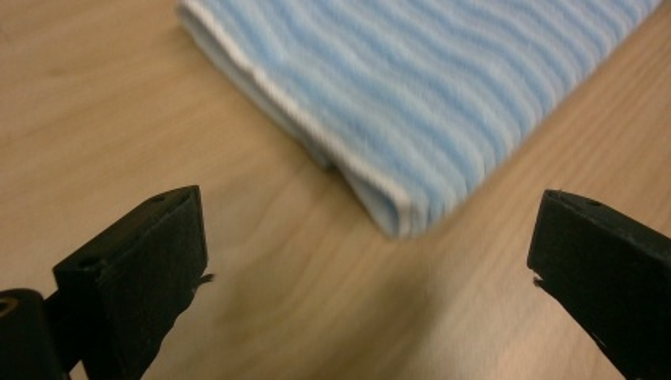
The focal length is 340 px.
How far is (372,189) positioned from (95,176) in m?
0.102

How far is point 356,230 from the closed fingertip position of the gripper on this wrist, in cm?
1.6

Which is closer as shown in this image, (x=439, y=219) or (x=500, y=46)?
(x=439, y=219)

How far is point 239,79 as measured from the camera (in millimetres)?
148

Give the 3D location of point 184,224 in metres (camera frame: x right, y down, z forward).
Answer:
(-0.035, 0.008, 0.079)

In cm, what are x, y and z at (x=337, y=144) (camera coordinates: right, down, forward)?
(0.1, -1.6, 12.0)

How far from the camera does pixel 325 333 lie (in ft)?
0.367

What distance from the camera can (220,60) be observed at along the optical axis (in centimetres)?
15.0

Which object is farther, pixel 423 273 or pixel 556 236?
pixel 423 273

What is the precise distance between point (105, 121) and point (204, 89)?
0.041 metres

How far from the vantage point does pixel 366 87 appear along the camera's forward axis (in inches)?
5.33

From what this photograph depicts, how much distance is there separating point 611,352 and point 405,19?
0.470 ft

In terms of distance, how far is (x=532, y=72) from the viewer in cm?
14.8

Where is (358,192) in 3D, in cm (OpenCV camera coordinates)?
(0.8, 0.1, 12.5)

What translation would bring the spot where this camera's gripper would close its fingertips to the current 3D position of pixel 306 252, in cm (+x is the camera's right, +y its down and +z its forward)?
(-2.0, 1.5, 0.9)

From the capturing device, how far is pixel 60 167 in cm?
12.7

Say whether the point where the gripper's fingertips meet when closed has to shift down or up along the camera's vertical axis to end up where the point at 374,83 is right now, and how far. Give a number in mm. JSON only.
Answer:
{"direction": "up", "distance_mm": 50}

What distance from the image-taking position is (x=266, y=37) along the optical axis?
0.142 m

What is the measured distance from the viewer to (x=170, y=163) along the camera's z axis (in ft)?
0.432

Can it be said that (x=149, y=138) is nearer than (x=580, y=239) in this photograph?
No

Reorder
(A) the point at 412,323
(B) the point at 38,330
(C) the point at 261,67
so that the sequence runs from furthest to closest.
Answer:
(C) the point at 261,67 → (A) the point at 412,323 → (B) the point at 38,330

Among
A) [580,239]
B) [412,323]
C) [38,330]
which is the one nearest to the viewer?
[38,330]

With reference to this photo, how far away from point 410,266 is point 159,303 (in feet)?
0.274

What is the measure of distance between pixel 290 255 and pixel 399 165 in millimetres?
49

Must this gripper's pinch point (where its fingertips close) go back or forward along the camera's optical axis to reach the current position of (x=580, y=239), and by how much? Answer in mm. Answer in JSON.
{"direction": "back", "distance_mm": 40}

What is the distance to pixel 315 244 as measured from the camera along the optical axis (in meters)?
0.124

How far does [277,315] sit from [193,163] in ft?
0.216
